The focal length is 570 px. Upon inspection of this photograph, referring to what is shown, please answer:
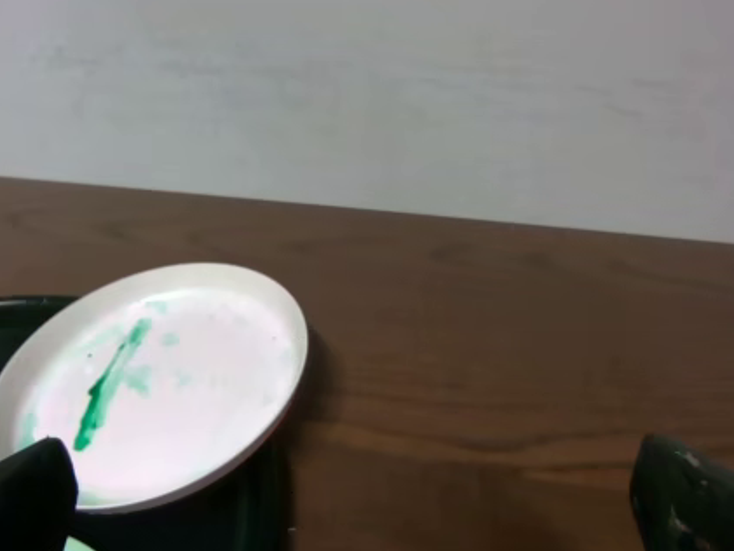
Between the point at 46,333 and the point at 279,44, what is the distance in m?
0.34

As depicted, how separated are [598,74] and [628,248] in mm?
172

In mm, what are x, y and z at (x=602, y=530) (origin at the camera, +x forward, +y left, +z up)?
(289, -119, -129)

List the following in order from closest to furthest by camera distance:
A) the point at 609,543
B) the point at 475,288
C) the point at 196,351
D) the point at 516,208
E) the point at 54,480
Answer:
the point at 54,480
the point at 609,543
the point at 196,351
the point at 475,288
the point at 516,208

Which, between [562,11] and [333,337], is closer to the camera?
[333,337]

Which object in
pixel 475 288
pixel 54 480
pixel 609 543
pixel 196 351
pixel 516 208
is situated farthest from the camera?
pixel 516 208

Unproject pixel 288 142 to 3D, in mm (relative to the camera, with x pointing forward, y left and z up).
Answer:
(588, 82, 139)

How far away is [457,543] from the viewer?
278 mm

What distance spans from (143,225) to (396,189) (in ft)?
0.86

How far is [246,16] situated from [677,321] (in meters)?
0.47

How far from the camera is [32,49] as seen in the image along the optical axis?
568mm

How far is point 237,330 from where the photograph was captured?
0.36 metres

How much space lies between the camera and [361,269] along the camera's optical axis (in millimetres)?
510

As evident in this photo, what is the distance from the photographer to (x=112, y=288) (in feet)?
1.25

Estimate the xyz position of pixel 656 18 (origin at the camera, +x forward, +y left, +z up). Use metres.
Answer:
(0.505, -0.253, 0.226)

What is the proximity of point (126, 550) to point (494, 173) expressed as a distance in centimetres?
46.9

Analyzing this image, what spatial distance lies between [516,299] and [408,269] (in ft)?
0.32

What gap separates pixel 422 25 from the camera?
0.52m

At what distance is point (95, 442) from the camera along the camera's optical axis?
0.30 metres

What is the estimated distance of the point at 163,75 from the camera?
566 millimetres

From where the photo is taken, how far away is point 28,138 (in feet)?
2.03

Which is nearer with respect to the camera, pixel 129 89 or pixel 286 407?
pixel 286 407

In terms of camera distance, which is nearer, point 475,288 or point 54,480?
point 54,480
